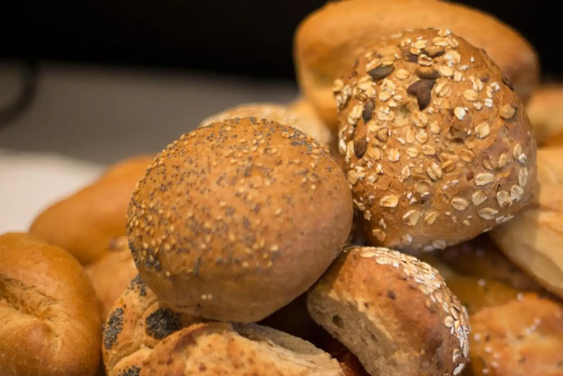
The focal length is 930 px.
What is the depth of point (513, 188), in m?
0.39
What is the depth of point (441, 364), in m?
0.37
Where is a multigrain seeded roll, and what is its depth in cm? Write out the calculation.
Pixel: (238, 219)
Endpoints: (135, 261), (344, 177)
Span in pixels = √((344 - 135)² + (261 - 177)²) = 225 px
Real span ≈ 8.5 cm
Distance = focal length × real span / span in pixels = 930 × 8.5 / 225 = 35.1 cm
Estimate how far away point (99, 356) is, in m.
0.40
